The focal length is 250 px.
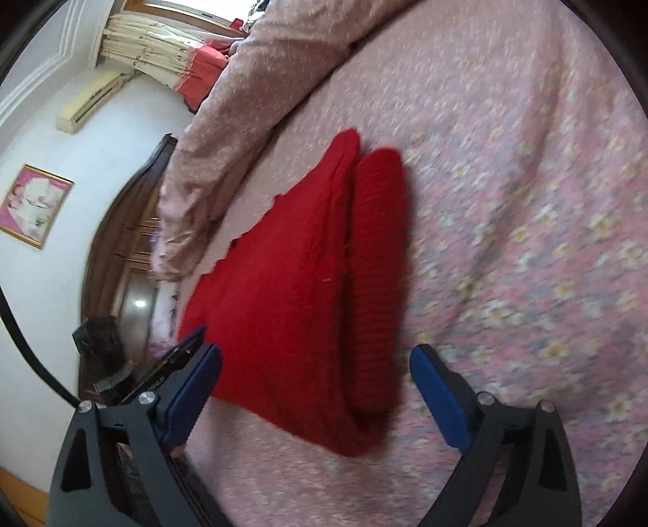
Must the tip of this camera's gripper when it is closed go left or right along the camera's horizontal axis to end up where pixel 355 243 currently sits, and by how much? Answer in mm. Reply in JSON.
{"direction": "right", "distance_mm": 20}

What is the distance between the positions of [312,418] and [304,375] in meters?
0.024

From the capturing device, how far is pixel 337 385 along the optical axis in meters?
0.104

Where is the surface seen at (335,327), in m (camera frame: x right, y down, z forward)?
(0.010, 0.023, 0.111)

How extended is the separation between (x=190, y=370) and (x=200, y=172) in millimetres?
483

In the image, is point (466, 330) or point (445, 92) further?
point (445, 92)

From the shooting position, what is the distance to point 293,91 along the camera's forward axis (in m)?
0.323

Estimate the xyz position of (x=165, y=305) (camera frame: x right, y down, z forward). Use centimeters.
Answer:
(-68.7, 13.0, 100.2)

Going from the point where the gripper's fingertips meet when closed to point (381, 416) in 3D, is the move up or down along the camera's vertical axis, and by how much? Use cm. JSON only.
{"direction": "down", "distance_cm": 3.3}

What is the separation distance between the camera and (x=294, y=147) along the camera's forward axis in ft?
1.055

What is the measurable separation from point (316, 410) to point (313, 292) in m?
0.057

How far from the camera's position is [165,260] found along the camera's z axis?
89.8cm

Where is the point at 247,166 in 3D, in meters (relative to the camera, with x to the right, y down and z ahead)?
(-0.135, -0.228, 0.463)

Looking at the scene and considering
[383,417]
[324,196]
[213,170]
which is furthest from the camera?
[213,170]

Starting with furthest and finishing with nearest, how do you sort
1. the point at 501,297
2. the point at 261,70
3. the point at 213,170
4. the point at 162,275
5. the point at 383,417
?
the point at 162,275
the point at 213,170
the point at 261,70
the point at 383,417
the point at 501,297

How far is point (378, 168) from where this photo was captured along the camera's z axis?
0.131 meters

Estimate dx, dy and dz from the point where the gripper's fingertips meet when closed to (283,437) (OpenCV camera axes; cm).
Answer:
(-2.5, 9.2, 3.9)

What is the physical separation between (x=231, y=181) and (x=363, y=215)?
17.52 inches

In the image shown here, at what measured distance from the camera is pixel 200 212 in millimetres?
541

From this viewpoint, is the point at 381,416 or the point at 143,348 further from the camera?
the point at 143,348

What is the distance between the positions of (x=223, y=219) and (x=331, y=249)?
1.650ft

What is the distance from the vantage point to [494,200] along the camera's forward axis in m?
0.089

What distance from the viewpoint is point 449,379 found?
0.075 m

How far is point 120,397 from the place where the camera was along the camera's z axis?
0.165 m

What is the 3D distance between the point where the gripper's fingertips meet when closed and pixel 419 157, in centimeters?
13.2

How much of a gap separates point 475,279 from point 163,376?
0.248 metres

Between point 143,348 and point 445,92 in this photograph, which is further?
point 143,348
